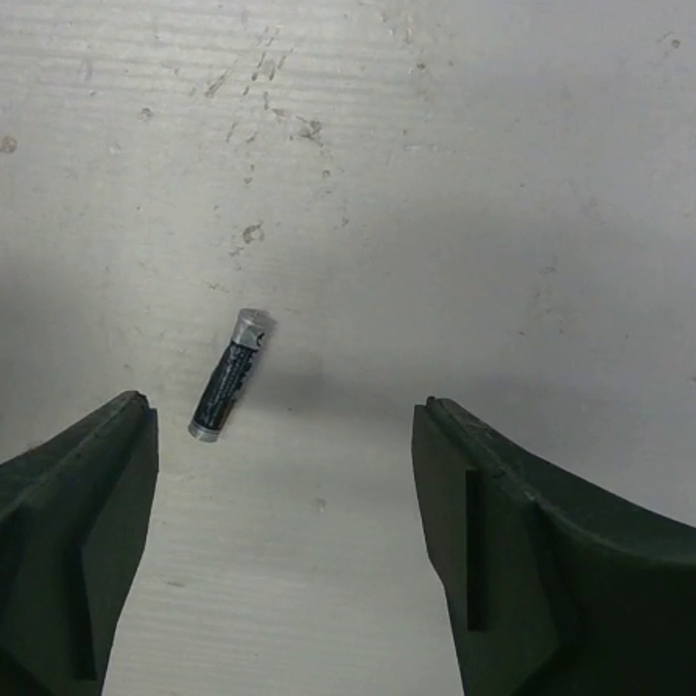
* **tool tip to the battery at <254, 323>:** 6 centimeters
